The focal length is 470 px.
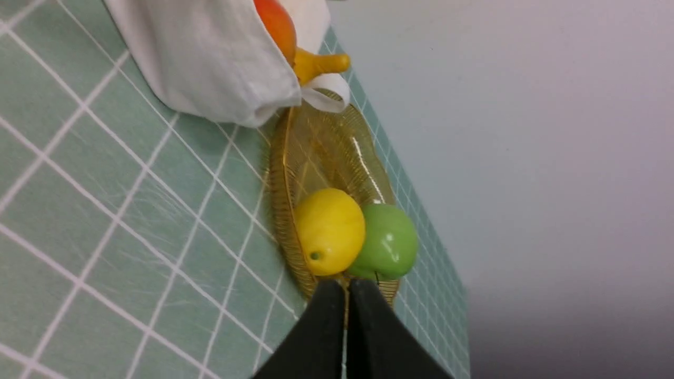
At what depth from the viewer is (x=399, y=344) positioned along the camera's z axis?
0.275 feet

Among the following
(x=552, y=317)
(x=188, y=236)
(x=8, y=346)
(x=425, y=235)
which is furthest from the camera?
(x=552, y=317)

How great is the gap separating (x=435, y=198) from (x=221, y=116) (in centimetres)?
60.3

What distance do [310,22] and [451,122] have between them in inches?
14.16

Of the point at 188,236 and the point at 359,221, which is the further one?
the point at 359,221

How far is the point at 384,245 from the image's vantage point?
441 millimetres

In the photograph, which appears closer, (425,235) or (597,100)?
(597,100)

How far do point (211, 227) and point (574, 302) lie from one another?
92.0cm

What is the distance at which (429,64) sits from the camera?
639 mm

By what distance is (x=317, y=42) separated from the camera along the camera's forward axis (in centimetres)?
40.4

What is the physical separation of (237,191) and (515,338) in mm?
984

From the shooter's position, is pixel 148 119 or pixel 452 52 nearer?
pixel 148 119

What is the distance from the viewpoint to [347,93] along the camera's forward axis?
14.75 inches

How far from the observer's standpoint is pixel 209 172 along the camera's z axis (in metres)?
0.32

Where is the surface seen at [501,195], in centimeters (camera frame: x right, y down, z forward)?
(27.4, -0.1, 80.6)

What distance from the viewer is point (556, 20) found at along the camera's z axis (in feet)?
1.89

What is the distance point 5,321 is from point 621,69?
26.84 inches

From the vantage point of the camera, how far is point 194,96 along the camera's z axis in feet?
0.90

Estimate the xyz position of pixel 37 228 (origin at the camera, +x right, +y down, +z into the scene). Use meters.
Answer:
(-0.129, 0.014, 0.203)

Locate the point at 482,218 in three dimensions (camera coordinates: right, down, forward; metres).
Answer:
(0.258, 0.042, 0.859)

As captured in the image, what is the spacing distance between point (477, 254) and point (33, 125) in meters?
0.84

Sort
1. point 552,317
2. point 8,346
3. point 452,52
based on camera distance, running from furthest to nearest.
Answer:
point 552,317 > point 452,52 > point 8,346

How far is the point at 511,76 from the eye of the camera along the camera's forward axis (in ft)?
2.09
